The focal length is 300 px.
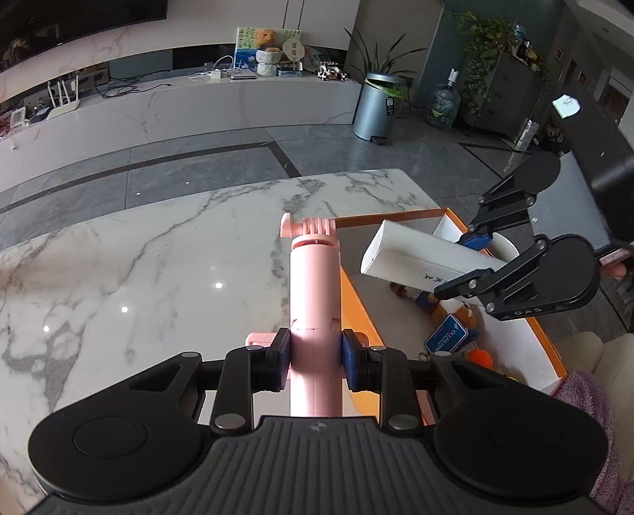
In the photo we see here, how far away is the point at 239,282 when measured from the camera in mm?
385

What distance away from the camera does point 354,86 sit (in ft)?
5.188

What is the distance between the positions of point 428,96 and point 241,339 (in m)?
2.575

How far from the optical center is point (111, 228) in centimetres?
40.2

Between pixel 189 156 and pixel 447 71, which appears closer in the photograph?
pixel 189 156

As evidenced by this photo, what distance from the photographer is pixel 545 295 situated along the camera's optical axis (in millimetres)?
131

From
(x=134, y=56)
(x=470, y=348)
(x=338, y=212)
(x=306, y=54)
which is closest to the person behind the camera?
(x=470, y=348)

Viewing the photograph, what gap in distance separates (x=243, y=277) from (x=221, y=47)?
1635 mm

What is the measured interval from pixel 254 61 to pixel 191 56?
379mm

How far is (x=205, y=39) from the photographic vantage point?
118.4 cm

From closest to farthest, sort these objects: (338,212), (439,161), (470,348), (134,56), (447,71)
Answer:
(470,348) < (338,212) < (134,56) < (439,161) < (447,71)

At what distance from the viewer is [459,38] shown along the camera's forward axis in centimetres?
170.2

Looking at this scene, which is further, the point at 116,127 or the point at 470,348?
the point at 116,127

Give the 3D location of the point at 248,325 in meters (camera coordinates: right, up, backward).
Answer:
(-0.084, -0.072, -0.345)

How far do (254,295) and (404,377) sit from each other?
315 millimetres

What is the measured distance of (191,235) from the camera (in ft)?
1.388

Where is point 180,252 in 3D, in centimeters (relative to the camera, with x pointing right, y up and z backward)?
(-20.0, 1.9, -39.9)

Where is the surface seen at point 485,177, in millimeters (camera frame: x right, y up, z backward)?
(1150, 604, -1736)

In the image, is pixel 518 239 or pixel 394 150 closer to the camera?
pixel 518 239

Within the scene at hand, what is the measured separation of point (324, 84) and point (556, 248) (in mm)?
1730

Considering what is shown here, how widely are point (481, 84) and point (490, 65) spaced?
21.5 cm

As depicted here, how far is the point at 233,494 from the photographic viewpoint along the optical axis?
0.038 meters

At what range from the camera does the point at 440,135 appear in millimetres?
2067
